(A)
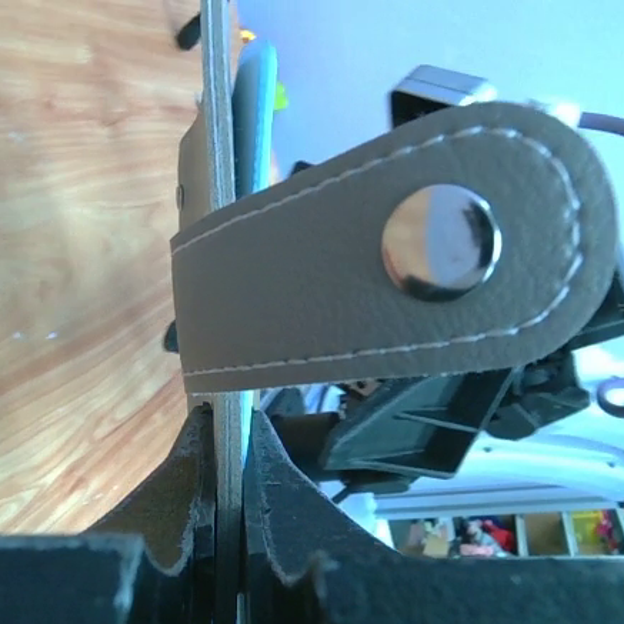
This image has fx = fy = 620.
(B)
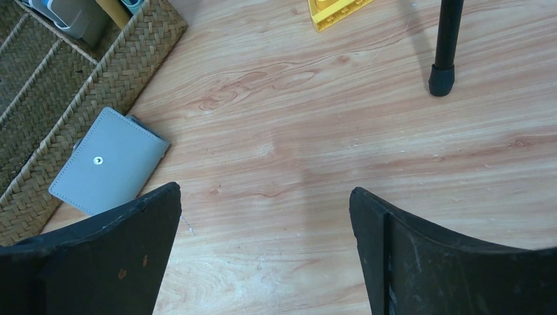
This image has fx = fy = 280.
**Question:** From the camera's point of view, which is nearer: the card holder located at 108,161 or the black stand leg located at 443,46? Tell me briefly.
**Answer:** The black stand leg is in front.

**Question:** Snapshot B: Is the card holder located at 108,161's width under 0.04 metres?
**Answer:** nope

